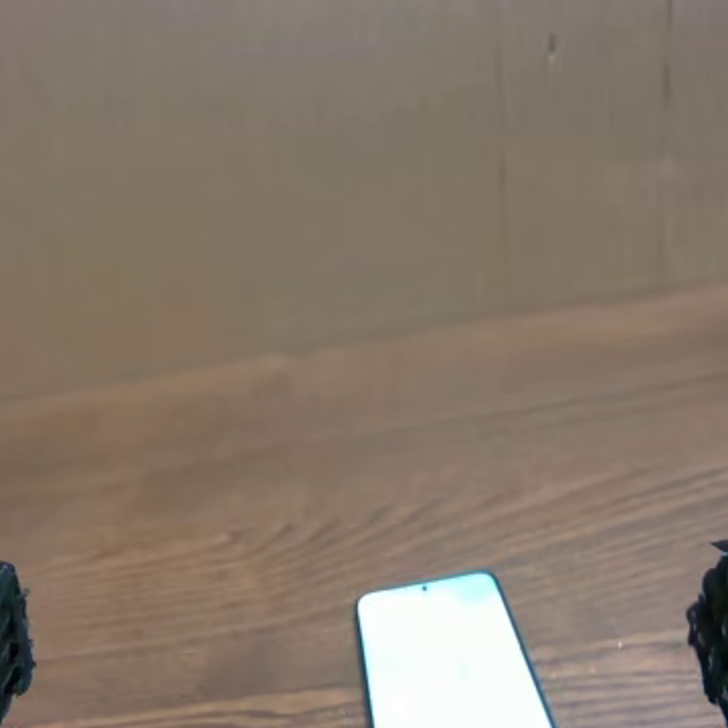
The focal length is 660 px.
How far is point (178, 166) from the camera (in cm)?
57.2
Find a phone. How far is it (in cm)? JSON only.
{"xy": [443, 654], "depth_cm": 30.6}
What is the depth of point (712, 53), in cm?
54.9
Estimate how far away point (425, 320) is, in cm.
64.2
